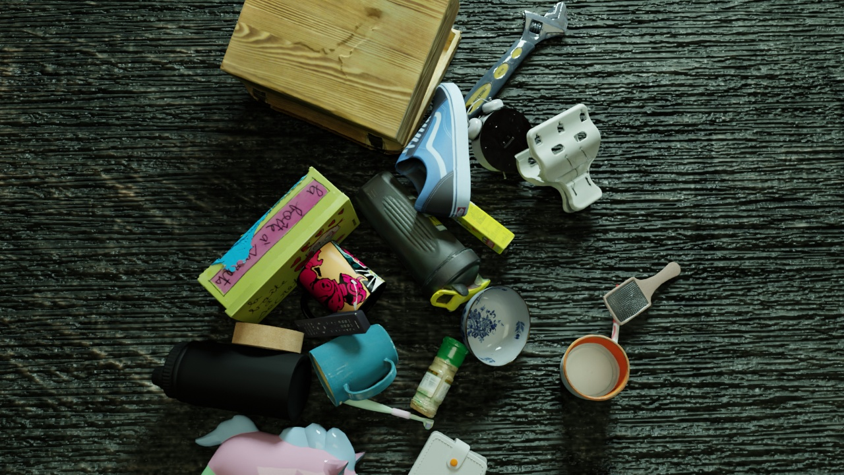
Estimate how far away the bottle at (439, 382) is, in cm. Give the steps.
Opposite edges: (457, 340), (420, 413)
Actual span across the line of sight ≈ 11.5 cm
Span in the image = √((457 - 420)² + (413 - 340)²) = 82 px
Focal length ≈ 610 px
Depth = focal length × actual span / span in the image = 610 × 11.5 / 82 = 85.5 cm
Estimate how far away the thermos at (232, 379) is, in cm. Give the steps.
Opposite edges: (154, 368), (310, 391)
Actual span across the line of sight ≈ 21.2 cm
Span in the image = √((310 - 154)² + (391 - 368)²) = 158 px
Depth = focal length × actual span / span in the image = 610 × 21.2 / 158 = 81.8 cm
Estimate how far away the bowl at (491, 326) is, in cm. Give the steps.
Opposite edges: (496, 285), (496, 366)
Actual span across the line of sight ≈ 11.3 cm
Span in the image = 366 - 285 = 81 px
Depth = focal length × actual span / span in the image = 610 × 11.3 / 81 = 85.1 cm
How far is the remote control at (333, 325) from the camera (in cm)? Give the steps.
Opposite edges: (298, 329), (368, 320)
Actual span across the line of sight ≈ 9.7 cm
Span in the image = √((368 - 298)² + (329 - 320)²) = 71 px
Depth = focal length × actual span / span in the image = 610 × 9.7 / 71 = 83.3 cm
